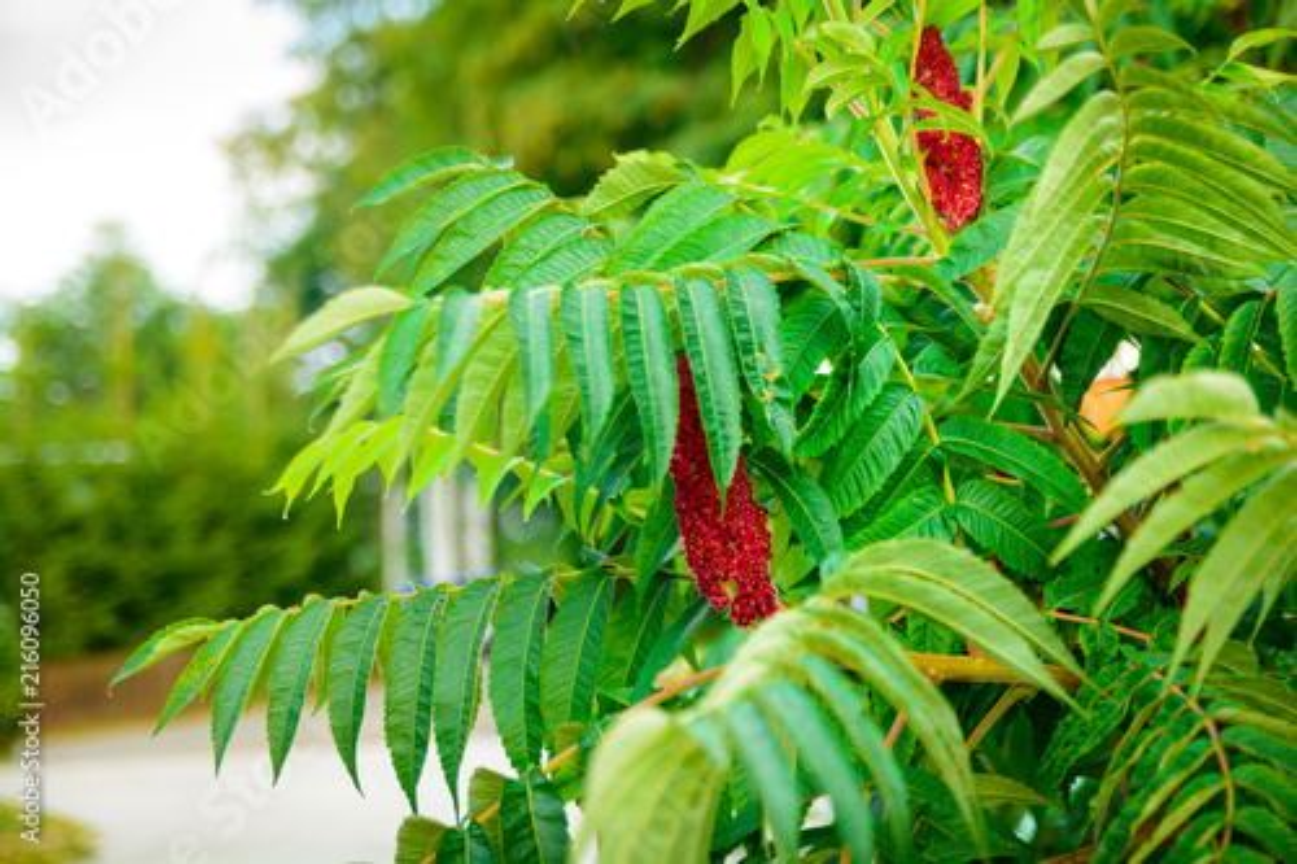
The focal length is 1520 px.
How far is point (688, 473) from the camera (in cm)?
77.6
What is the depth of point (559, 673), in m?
0.837
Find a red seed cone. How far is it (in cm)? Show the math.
Location: (717, 528)
Endpoints: (678, 359), (750, 624)
Span in the image = √((750 − 678)² + (624 − 359)²) = 275 px
Real span ≈ 14.0 cm
Distance from the camera = focal length × real span ÷ span in the image = 1520 × 14.0 ÷ 275 = 77.4 cm
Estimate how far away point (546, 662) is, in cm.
84.4
